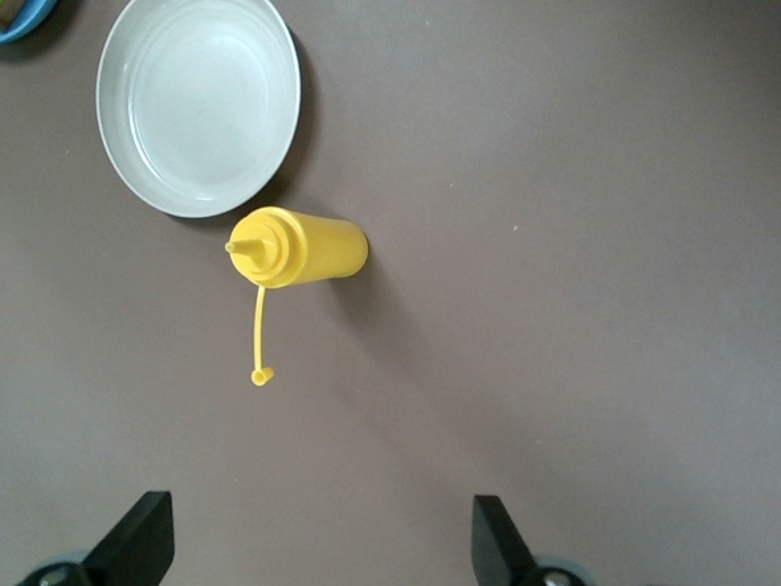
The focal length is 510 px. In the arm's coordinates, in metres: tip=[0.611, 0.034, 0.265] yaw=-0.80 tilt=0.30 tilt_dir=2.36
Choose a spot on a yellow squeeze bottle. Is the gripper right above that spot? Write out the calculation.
Yellow squeeze bottle: at (279, 248)
Spot straight below the gripper: (441, 354)
Gap right in the image ≈ -0.068 m
Gap up in the image ≈ 0.085 m
Image right, in the arm's axes = (cos(yaw), sin(yaw)) = (cos(-0.80), sin(-0.80)) = (0.697, -0.717)
Image up, in the arm's axes = (-sin(yaw), cos(yaw)) = (0.717, 0.697)
Move = gap right · image right + gap up · image up = -0.068 · (0.697, -0.717) + 0.085 · (0.717, 0.697) = (0.014, 0.108) m
Goal = tip + move = (0.611, 0.034) + (0.014, 0.108) = (0.625, 0.142) m
Length of the move = √(0.014² + 0.108²) = 0.109 m
Lined up (within 0.02 m)? 0.109 ≥ 0.02, so no
